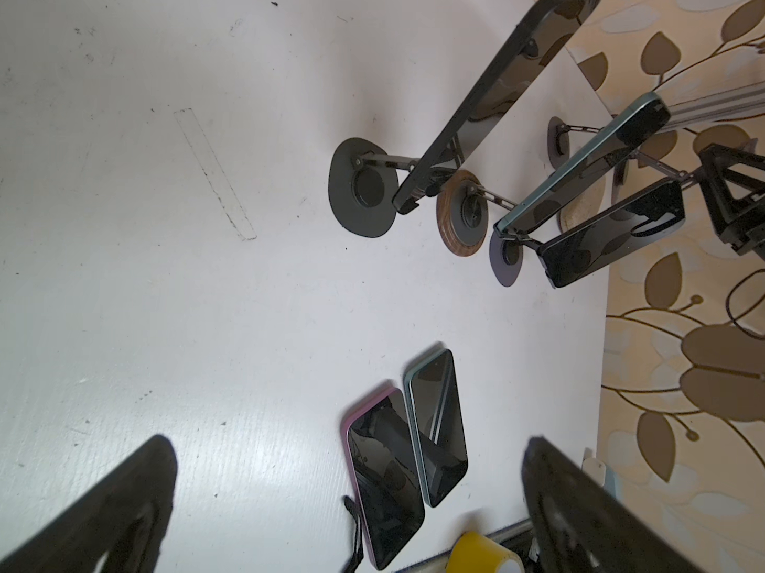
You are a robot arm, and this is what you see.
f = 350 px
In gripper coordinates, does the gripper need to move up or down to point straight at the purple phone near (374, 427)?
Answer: down
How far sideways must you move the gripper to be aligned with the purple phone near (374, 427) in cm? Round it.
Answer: right: 2 centimeters
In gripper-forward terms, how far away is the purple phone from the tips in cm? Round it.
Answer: around 15 centimeters
